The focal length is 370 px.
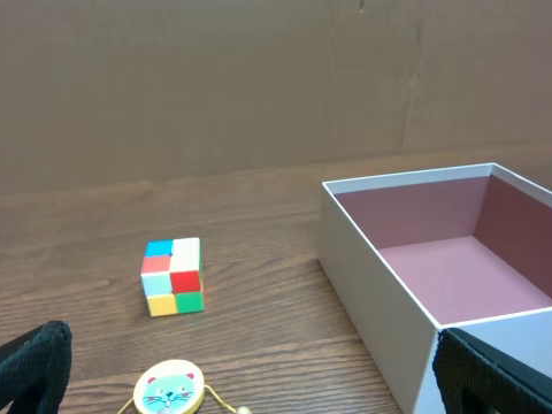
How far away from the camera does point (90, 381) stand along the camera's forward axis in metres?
0.28

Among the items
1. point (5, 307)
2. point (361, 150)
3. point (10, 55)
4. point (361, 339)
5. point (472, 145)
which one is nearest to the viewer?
point (361, 339)

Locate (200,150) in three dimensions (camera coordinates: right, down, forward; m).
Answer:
(-0.120, -0.090, 0.588)

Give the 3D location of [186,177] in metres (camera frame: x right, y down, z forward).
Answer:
(-0.145, -0.047, 0.600)

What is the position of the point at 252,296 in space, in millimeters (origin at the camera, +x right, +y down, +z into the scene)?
(-23, 86, 359)

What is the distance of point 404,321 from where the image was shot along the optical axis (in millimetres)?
236

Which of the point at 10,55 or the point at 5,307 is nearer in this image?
the point at 5,307

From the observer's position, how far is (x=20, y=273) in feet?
1.27

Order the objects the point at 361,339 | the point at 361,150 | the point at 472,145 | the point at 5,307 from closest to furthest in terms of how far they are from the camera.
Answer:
the point at 361,339, the point at 5,307, the point at 361,150, the point at 472,145

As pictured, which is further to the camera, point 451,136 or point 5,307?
point 451,136

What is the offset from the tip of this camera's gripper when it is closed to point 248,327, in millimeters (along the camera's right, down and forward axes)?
(-18, 70, 229)

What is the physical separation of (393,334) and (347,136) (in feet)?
1.43

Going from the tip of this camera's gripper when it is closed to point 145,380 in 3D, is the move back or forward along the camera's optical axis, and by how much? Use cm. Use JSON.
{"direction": "forward", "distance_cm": 17.1}

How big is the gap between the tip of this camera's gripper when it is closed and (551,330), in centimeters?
21.4

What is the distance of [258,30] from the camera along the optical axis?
20.65 inches

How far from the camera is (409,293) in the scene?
227mm

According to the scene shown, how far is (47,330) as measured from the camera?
0.271 ft

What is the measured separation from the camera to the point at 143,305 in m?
0.35

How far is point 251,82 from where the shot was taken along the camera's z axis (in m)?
0.56

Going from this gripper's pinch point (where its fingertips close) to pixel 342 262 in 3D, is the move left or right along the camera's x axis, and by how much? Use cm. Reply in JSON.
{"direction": "right", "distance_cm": 6.4}

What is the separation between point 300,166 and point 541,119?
18.15 inches

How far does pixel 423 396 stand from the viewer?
234 mm

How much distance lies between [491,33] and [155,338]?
0.66 m

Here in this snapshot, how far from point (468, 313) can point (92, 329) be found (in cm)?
33.3

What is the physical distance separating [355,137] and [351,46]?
0.476 feet

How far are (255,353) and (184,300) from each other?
0.08 m

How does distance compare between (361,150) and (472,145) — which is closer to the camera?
(361,150)
